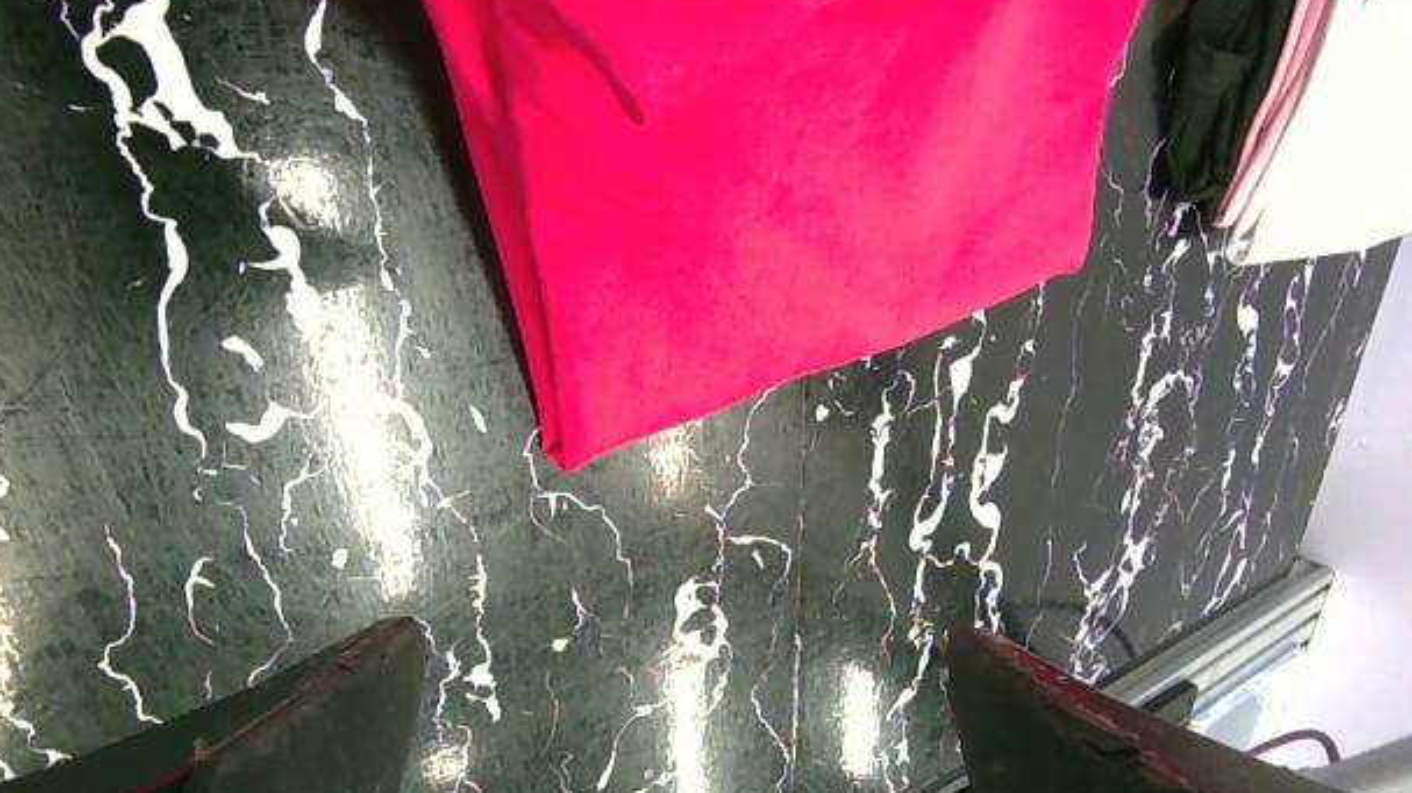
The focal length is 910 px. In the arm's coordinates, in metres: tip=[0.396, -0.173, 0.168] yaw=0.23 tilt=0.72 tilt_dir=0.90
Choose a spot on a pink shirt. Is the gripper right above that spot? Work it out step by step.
Pink shirt: at (789, 159)
Where the gripper would land: (393, 389)
Error right in the picture ≈ 0.114 m
Error up in the picture ≈ 0.062 m
Picture right, in the arm's axes = (cos(yaw), sin(yaw)) = (cos(0.23), sin(0.23)) = (0.974, 0.228)
Picture up, in the arm's axes = (-sin(yaw), cos(yaw)) = (-0.228, 0.974)
Move = error right × picture right + error up × picture up = 0.114 × (0.974, 0.228) + 0.062 × (-0.228, 0.974) = (0.097, 0.086) m
Goal = tip + move = (0.396, -0.173) + (0.097, 0.086) = (0.493, -0.087) m
Distance to move = √(0.097² + 0.086²) = 0.130 m
Lined up (within 0.02 m)? 0.130 ≥ 0.02, so no
